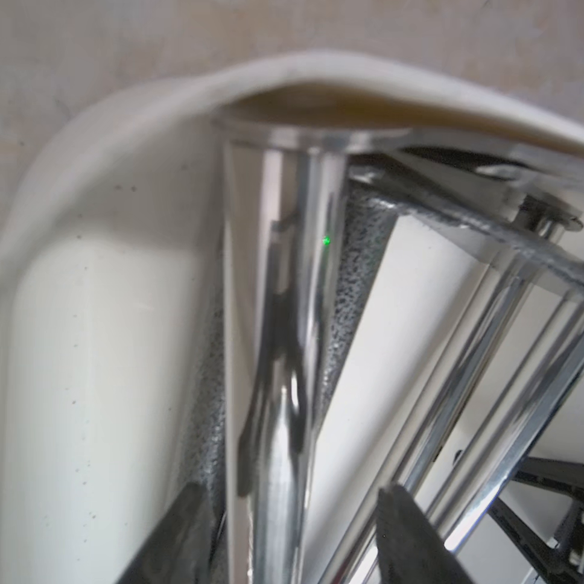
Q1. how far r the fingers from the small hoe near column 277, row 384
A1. 0.035 m

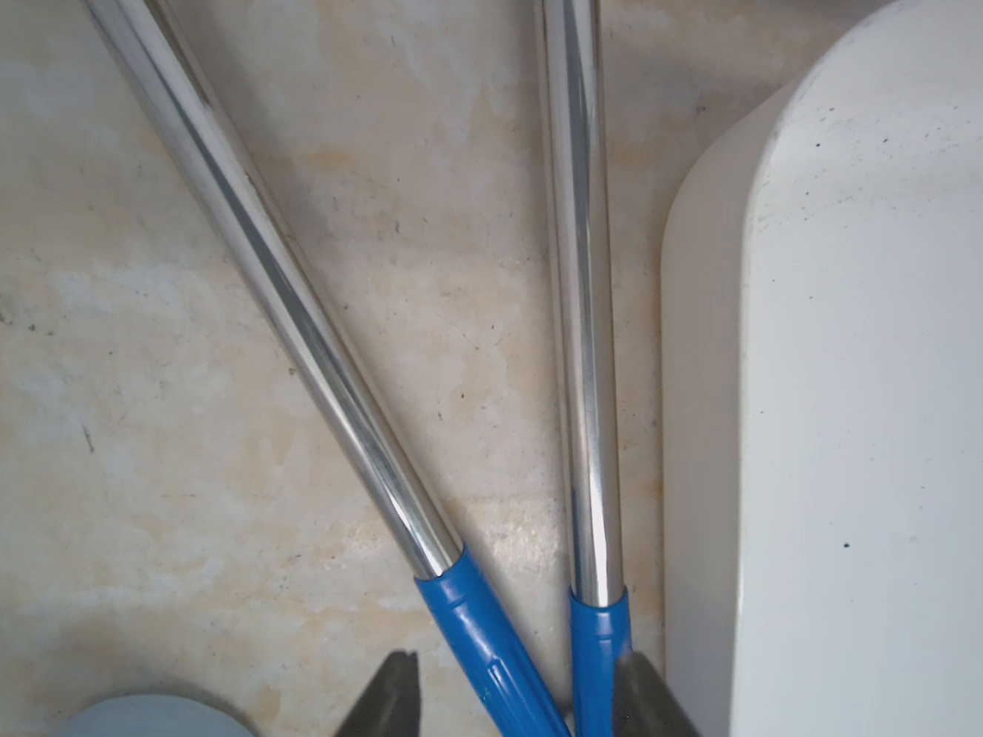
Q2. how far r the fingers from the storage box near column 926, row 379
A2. 0.222 m

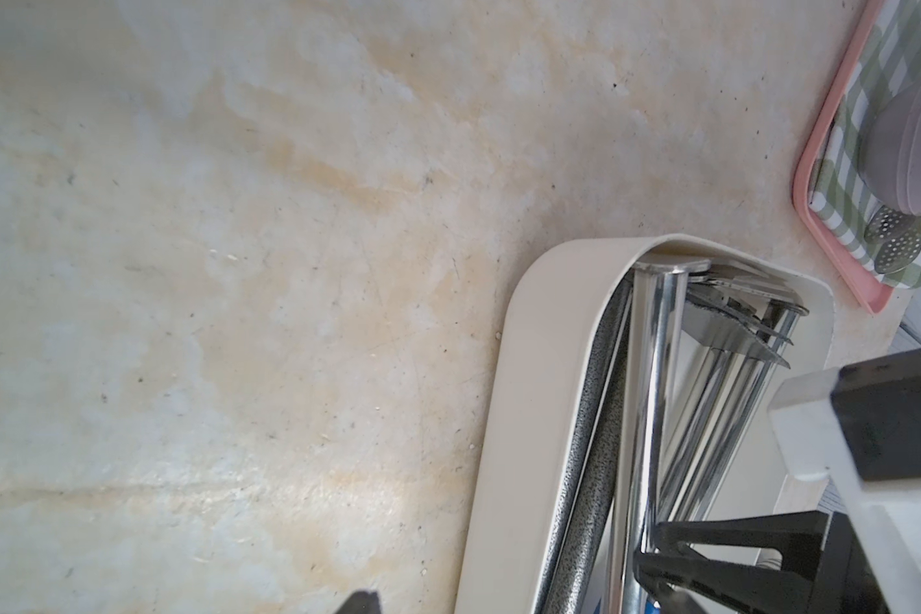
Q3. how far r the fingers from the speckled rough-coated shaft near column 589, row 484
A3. 0.130 m

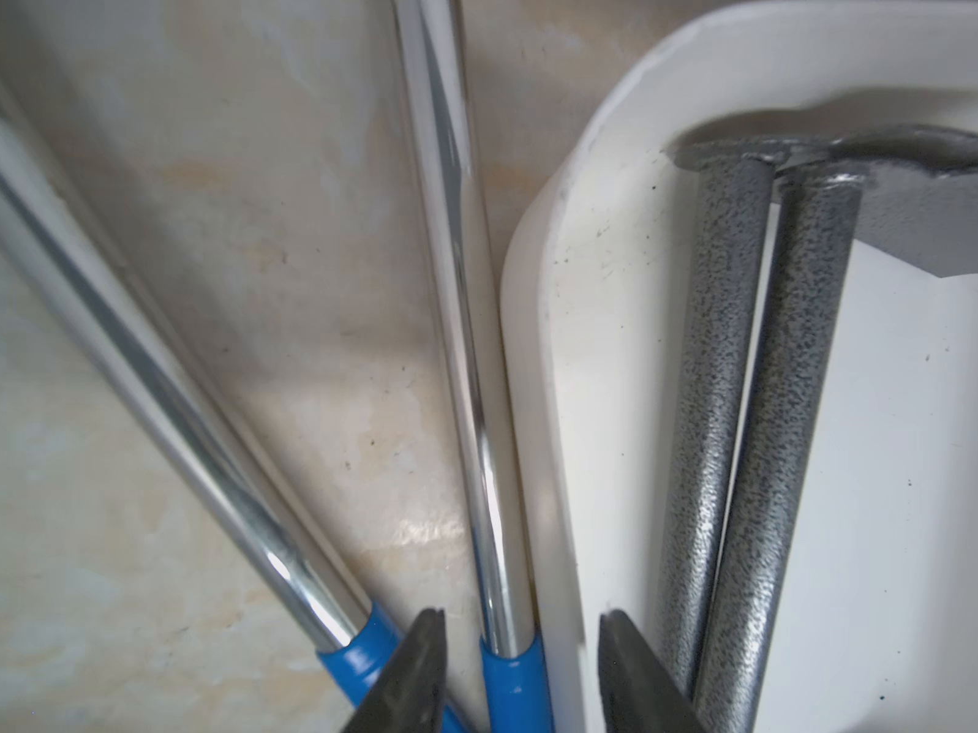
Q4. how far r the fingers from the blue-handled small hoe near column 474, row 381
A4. 0.064 m

